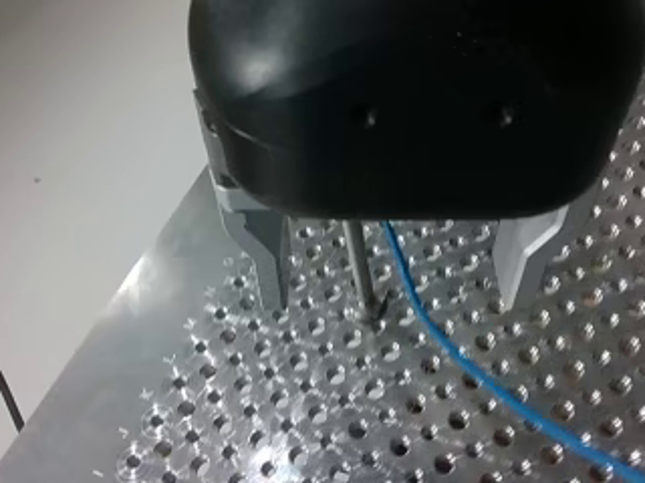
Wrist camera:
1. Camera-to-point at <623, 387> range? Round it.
26 cm
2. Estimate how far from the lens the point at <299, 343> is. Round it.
30 cm
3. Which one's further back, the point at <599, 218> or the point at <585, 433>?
The point at <599, 218>
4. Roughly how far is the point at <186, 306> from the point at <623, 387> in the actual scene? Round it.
21 cm
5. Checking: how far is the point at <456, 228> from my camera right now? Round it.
32 cm
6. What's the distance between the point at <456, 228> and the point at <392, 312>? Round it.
6 cm
